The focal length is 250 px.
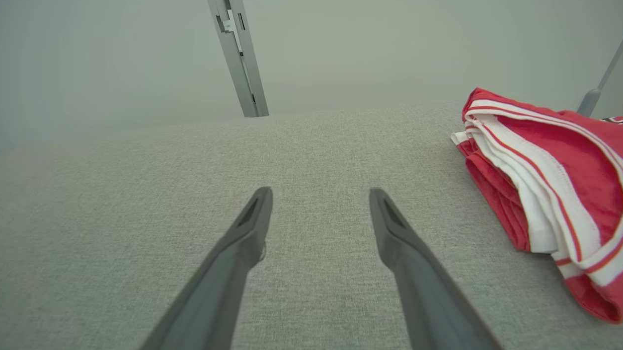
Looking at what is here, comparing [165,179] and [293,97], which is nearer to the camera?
[165,179]

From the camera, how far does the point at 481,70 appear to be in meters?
0.638

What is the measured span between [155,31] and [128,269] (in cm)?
63.7

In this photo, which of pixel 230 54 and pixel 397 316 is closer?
pixel 397 316

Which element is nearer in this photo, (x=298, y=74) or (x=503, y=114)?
(x=503, y=114)

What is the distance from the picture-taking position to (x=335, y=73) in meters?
0.651

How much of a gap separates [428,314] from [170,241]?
0.710ft

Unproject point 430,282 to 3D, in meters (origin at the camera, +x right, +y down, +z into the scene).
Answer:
(0.032, 0.029, 0.066)

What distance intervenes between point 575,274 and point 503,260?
0.039 m

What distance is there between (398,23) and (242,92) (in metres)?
0.437

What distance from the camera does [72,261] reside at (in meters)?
0.207

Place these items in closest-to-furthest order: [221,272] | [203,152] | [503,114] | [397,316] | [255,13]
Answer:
1. [221,272]
2. [397,316]
3. [503,114]
4. [203,152]
5. [255,13]

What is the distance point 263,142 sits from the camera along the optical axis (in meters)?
0.328

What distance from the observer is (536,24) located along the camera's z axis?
0.572 meters

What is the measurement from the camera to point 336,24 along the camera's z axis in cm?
58.2

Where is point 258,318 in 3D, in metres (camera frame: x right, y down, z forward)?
(-0.034, 0.094, 0.158)

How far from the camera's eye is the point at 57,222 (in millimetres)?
249

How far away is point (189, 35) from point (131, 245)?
58.5cm

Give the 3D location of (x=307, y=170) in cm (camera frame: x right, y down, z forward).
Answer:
(-0.4, -0.5, 26.8)

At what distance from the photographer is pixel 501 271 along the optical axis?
0.165m

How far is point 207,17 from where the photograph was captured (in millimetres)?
577

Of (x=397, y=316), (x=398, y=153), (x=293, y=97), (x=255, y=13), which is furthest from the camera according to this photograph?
(x=293, y=97)

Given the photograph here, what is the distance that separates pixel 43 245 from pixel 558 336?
16.40 inches
